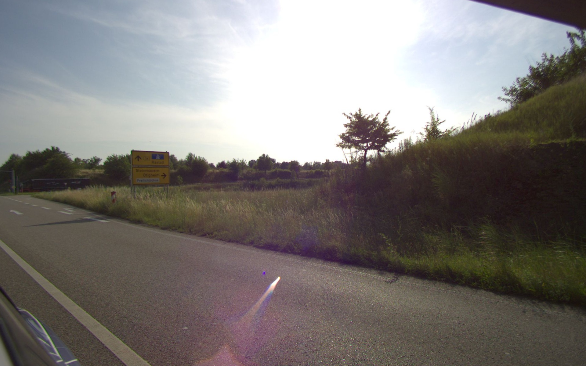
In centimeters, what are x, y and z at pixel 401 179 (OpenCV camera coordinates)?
(375, -9, 1008)

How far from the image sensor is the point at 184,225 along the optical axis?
36.5 feet

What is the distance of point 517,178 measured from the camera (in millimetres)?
8063

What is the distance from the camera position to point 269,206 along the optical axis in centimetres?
1230

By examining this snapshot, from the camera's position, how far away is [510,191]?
25.7 ft

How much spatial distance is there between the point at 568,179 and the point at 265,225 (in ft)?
26.2

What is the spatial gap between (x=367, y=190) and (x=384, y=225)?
3.92m

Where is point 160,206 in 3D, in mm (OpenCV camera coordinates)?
(-5886, 1087, 14028)

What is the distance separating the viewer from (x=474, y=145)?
952 cm

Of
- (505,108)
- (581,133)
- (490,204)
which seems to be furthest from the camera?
(505,108)

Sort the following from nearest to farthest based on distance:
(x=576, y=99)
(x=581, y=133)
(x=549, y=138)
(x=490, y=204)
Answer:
(x=490, y=204) < (x=581, y=133) < (x=549, y=138) < (x=576, y=99)

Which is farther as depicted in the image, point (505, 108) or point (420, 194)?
point (505, 108)

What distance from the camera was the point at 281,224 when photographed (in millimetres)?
9587

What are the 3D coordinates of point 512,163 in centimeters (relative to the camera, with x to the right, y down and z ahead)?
(625, -52, 849)

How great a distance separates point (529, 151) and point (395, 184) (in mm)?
3700

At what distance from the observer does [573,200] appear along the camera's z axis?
22.5 ft

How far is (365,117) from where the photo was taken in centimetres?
1308

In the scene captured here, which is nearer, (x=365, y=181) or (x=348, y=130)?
(x=365, y=181)

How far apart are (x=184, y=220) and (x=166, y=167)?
30.4ft

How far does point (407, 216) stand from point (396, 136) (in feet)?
21.8

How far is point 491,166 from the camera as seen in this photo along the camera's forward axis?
8.71m

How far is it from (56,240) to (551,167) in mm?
13482

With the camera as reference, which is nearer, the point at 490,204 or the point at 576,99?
the point at 490,204
